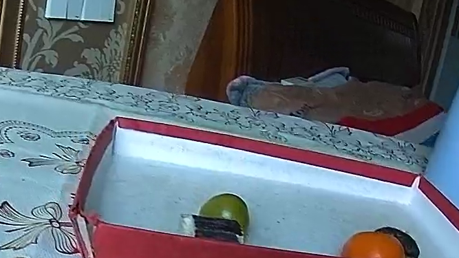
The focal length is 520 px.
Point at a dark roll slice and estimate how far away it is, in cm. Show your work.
Pixel: (216, 225)
Edges: (189, 224), (242, 232)
Apparent span = sqrt((242 - 189)^2 + (232 - 224)^2) = 54 px
Physical span: about 3.2 cm
Depth = focal length * physical span / apparent span = 520 * 3.2 / 54 = 30.8 cm
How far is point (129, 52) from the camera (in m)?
1.182
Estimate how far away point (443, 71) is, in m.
3.380
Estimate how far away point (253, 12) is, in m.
1.342
